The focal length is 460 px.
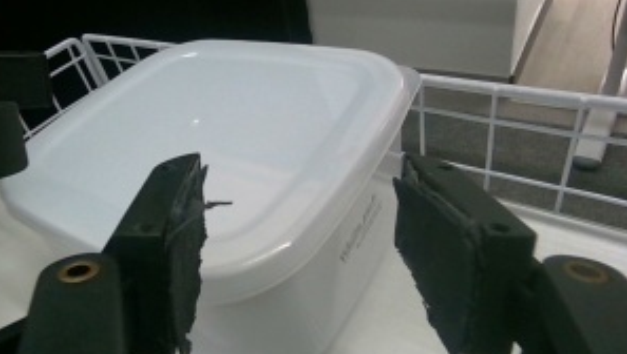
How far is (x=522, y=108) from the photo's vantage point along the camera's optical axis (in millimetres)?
1628

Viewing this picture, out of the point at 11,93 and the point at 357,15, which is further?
the point at 357,15

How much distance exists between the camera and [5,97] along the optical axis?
0.182 m

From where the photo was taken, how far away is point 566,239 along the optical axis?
0.592ft

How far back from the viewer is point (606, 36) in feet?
6.003

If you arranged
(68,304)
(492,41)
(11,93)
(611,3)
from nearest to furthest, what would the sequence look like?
1. (68,304)
2. (11,93)
3. (492,41)
4. (611,3)

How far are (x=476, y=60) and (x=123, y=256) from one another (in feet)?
5.641

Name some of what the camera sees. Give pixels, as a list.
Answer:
- white lidded plastic container (239, 123)

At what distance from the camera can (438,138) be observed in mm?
1582

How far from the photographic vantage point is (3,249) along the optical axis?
22.0 cm

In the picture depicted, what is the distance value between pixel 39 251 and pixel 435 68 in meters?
1.675

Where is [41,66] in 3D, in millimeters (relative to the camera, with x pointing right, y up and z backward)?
(-116, 47, -183)

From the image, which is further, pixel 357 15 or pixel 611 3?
pixel 611 3

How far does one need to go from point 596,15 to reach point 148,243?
7.592ft

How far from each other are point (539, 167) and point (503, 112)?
0.274 m

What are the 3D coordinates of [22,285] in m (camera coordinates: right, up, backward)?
(-0.135, -0.051, -0.200)

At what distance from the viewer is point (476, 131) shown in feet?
5.189

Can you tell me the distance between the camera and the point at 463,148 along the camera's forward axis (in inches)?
60.18
